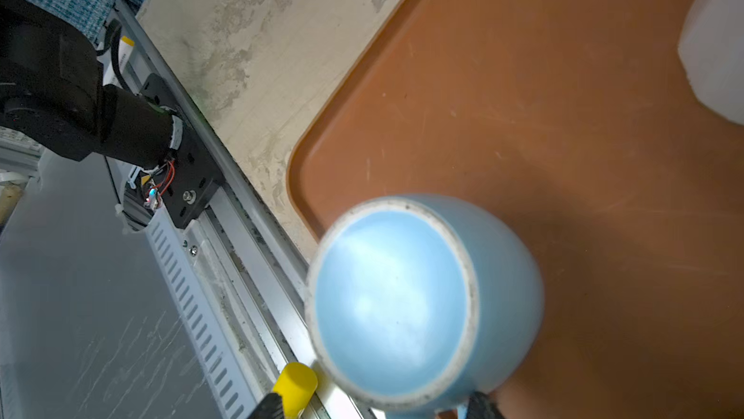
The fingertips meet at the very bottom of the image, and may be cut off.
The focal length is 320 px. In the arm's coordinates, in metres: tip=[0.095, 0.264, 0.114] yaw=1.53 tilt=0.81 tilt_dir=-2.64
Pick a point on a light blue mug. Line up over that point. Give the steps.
Light blue mug: pixel (425, 306)
Where the gripper would land: (371, 415)
Gap right in the picture ≈ 0.020 m
Gap up in the picture ≈ 0.030 m
Picture right, in the arm's axes = (cos(yaw), sin(yaw)) = (cos(1.53), sin(1.53)) = (0.041, 0.999)
Picture up, in the arm's axes = (-sin(yaw), cos(yaw)) = (-0.999, 0.041)
Move = gap right * picture right + gap up * picture up = 0.020 * (0.041, 0.999) + 0.030 * (-0.999, 0.041) = (-0.029, 0.021) m
Goal = tip + move = (0.095, 0.264) + (-0.029, 0.021) = (0.066, 0.285) m
Distance to move = sqrt((-0.029)^2 + 0.021^2) = 0.036 m
Lined up before the move (within 0.02 m)? 0.036 >= 0.02, so no
